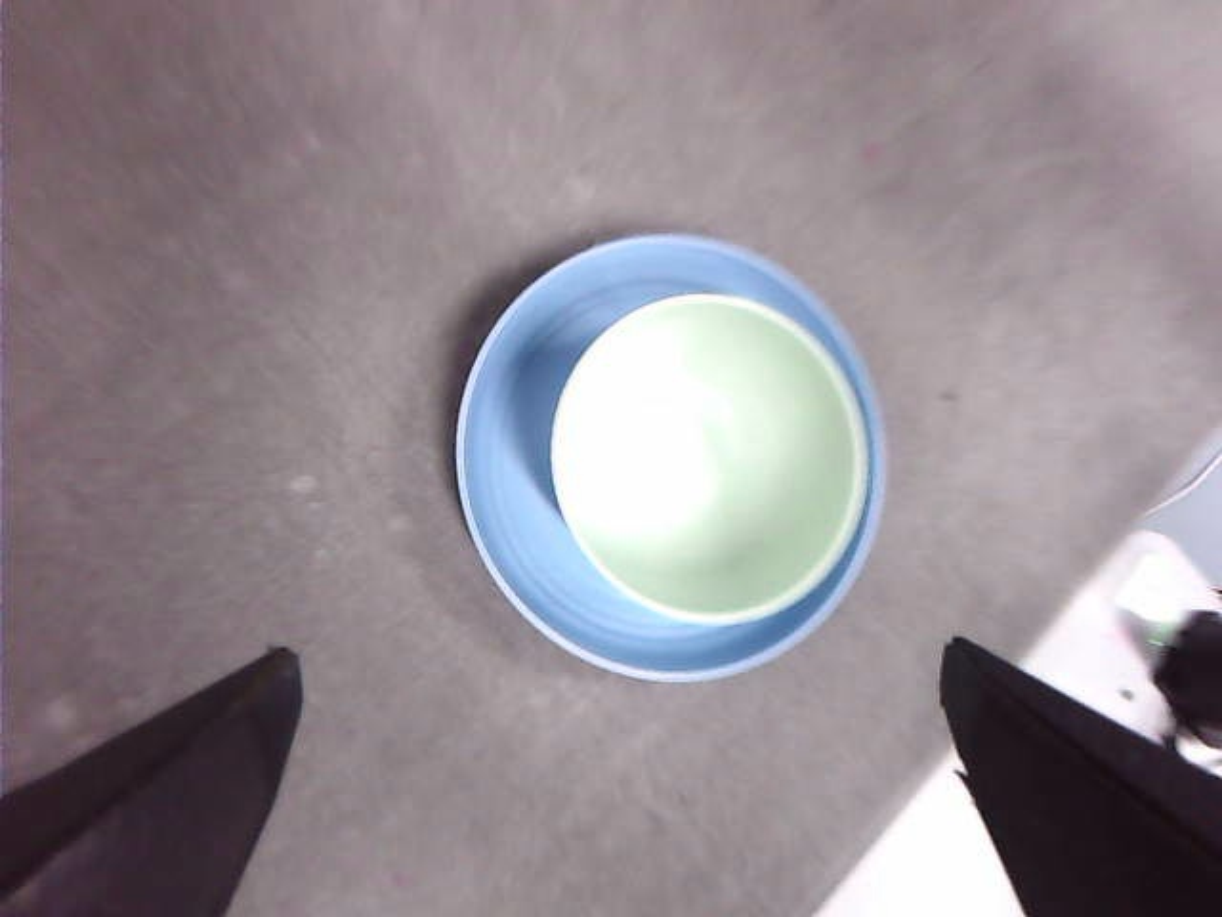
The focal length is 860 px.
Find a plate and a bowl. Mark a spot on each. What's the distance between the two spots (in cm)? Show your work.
Plate: at (512, 459), depth ≈ 38.7 cm
Bowl: at (711, 453), depth ≈ 41.2 cm
Gap in the image plane ≈ 9.1 cm
Depth gap = 41.2 - 38.7 = 2.5 cm
Total distance = sqrt(gap in the image plane^2 + depth gap^2) = sqrt(9.1^2 + 2.5^2) = 9.4 cm
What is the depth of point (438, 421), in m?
0.39
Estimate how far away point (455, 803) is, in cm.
37.2
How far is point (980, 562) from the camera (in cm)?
44.8
